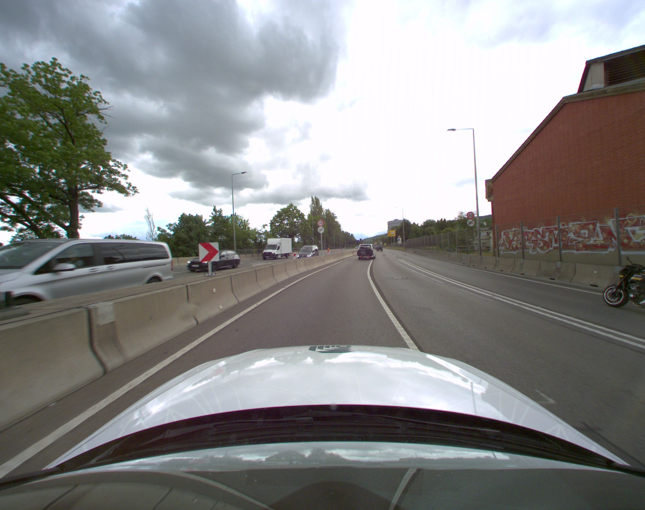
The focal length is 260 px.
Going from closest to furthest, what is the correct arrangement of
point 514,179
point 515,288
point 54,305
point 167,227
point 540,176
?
point 54,305
point 515,288
point 540,176
point 514,179
point 167,227

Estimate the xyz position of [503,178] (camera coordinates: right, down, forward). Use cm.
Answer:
(1283, -537, 1805)

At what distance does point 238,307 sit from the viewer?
6.74 meters

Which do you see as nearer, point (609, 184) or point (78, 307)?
point (78, 307)

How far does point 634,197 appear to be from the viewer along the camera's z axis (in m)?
10.2

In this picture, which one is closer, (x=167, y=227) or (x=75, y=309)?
(x=75, y=309)

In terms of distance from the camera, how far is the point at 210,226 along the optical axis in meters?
38.1

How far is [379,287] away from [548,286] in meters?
6.42

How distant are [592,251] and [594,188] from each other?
290 centimetres

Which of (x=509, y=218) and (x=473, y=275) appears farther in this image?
(x=509, y=218)

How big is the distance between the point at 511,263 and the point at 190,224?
33.2 m

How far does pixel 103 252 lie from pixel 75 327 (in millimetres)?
5084

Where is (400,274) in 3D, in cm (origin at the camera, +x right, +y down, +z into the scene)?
(428, 107, 1424)

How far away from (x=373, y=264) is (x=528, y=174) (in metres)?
12.1

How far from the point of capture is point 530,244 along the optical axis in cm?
1598

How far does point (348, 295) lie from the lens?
27.4ft

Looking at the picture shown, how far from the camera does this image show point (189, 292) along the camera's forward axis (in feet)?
17.6

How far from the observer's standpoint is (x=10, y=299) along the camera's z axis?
2883mm

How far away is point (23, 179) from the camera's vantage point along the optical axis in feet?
55.4

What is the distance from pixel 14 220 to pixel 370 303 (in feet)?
85.2

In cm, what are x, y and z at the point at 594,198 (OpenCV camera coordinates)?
(1266, -261, 1181)

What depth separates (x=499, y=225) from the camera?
1887 cm

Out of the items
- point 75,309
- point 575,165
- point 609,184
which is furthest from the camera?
point 575,165
